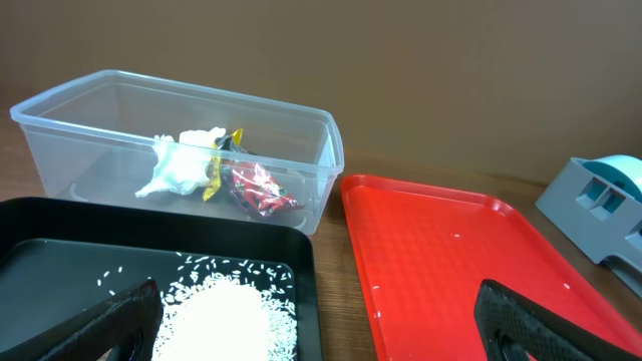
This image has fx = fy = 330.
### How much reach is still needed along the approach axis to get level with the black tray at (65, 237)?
17.1cm

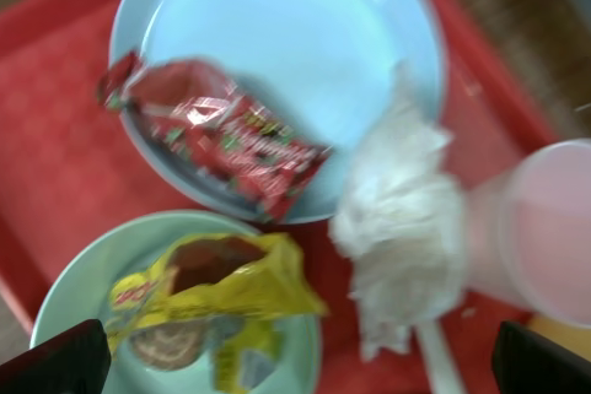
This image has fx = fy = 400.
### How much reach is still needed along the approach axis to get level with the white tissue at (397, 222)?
8.5cm

